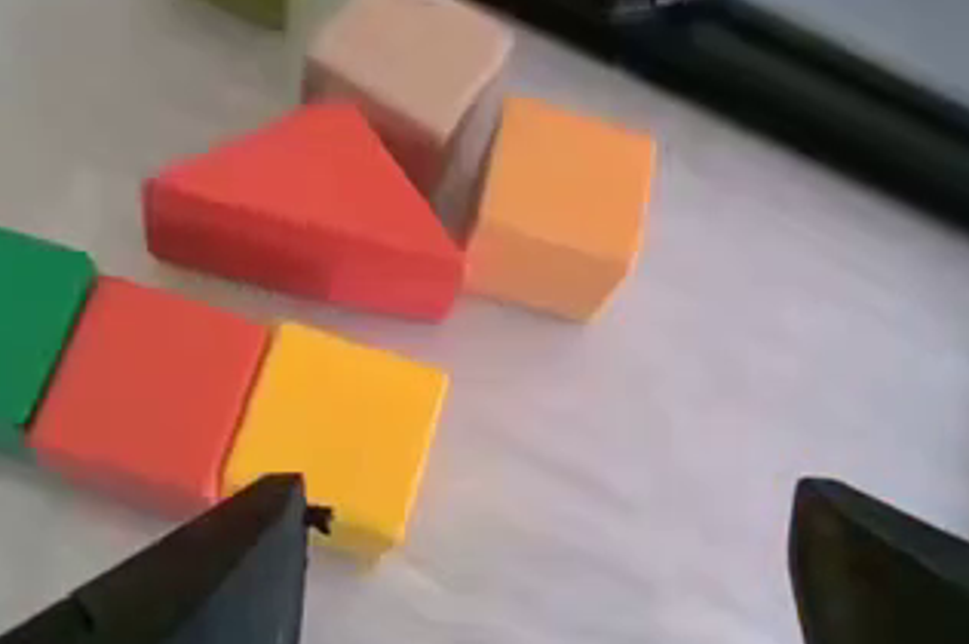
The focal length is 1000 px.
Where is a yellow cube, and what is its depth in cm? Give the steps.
Position in the image: (341, 424)
Edge pixels: (248, 412), (425, 471)
Size in pixels = sqrt((425 - 248)**2 + (471 - 412)**2) = 187 px
Real size ~ 3.0 cm
Distance from the camera = focal length * real size / size in pixels = 1000 * 3.0 / 187 = 16.0 cm
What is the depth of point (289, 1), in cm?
21.6
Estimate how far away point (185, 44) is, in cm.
22.2
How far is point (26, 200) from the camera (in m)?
0.202
